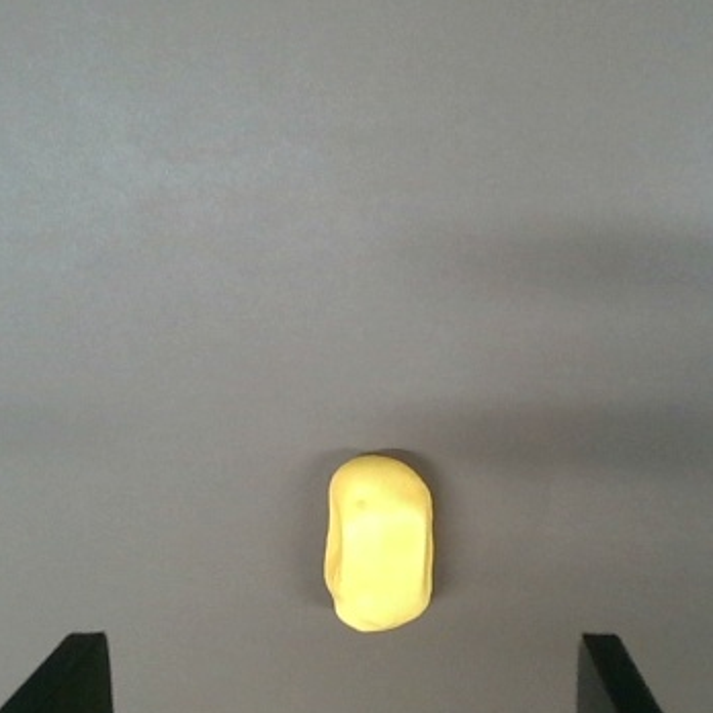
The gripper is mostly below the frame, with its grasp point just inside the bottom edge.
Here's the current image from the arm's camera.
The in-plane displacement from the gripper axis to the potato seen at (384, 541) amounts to 5 millimetres right and 32 millimetres down.
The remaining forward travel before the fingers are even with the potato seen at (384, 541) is 216 millimetres.
